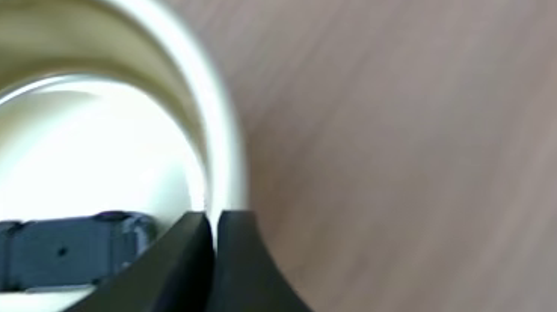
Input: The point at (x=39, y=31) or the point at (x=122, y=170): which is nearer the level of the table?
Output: the point at (x=122, y=170)
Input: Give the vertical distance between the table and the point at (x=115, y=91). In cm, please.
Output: ~4.4 cm
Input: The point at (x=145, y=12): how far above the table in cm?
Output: ~9.2 cm
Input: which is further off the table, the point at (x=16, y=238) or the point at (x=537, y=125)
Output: the point at (x=16, y=238)
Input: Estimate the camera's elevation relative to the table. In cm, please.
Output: ~24.0 cm
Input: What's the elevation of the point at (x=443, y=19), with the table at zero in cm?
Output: ~0.0 cm
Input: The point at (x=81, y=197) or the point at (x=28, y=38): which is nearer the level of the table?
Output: the point at (x=81, y=197)
